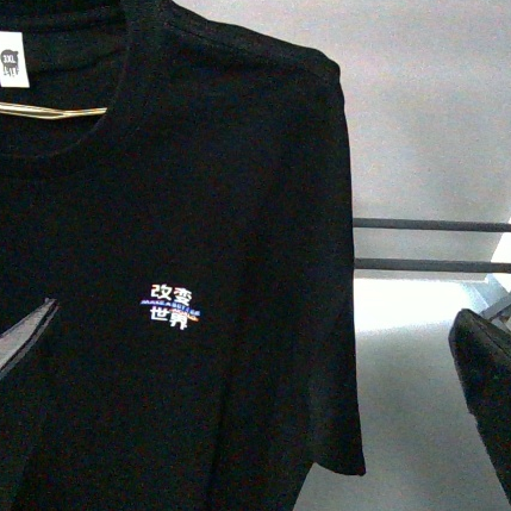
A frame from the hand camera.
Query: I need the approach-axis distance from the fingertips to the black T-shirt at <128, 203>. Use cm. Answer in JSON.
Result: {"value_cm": 20.8}
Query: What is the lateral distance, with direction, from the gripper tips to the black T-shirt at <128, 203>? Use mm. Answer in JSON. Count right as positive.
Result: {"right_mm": -65}
